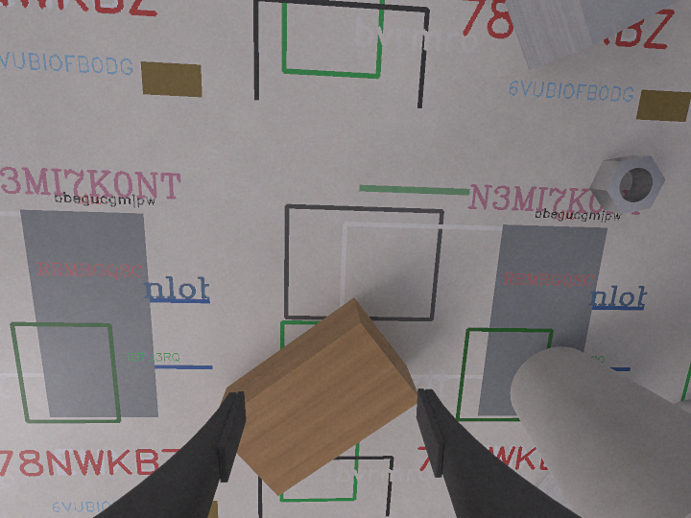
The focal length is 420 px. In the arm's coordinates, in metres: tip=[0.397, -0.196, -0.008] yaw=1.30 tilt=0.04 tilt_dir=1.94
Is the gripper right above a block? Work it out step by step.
Block: at (321, 397)
Spot straight below the gripper: (329, 359)
Offset right in the image: about -0.004 m
Offset up in the image: about -0.020 m
Image right, in the arm's axes = (cos(yaw), sin(yaw)) = (cos(1.30), sin(1.30)) = (0.267, 0.964)
Image up, in the arm's axes = (-sin(yaw), cos(yaw)) = (-0.964, 0.267)
Move = offset right * image right + offset up * image up = -0.004 * (0.267, 0.964) + (-0.020) * (-0.964, 0.267) = (0.018, -0.009) m
New position = tip + move = (0.397, -0.196) + (0.018, -0.009) = (0.415, -0.205) m
Distance to move = sqrt(0.018^2 + (-0.009)^2) = 0.02012 m
Lined up (within 0.02 m)? 0.02012 >= 0.02, so no
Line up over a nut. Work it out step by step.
Nut: at (638, 190)
Spot straight below the gripper: (329, 359)
Offset right in the image: about 0.157 m
Offset up in the image: about 0.073 m
Image right, in the arm's axes = (cos(yaw), sin(yaw)) = (cos(1.30), sin(1.30)) = (0.267, 0.964)
Image up, in the arm's axes = (-sin(yaw), cos(yaw)) = (-0.964, 0.267)
Move = offset right * image right + offset up * image up = 0.157 * (0.267, 0.964) + 0.073 * (-0.964, 0.267) = (-0.028, 0.171) m
New position = tip + move = (0.397, -0.196) + (-0.028, 0.171) = (0.369, -0.025) m
Distance to move = sqrt((-0.028)^2 + 0.171^2) = 0.173 m
Lined up before the move (within 0.02 m)? 0.173 >= 0.02, so no
